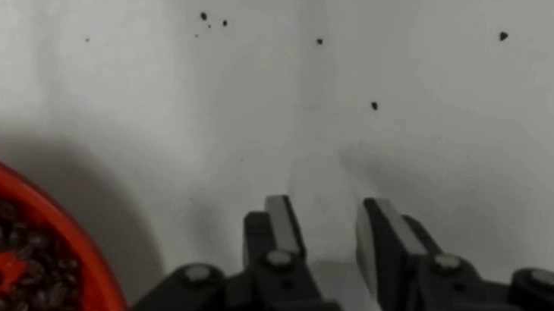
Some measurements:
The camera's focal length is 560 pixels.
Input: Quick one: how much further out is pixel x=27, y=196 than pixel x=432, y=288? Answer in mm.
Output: About 63 millimetres
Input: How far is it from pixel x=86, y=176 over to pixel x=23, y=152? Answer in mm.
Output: About 29 millimetres
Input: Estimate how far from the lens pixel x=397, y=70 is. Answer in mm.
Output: About 228 millimetres
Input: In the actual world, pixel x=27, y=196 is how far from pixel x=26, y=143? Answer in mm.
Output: About 55 millimetres
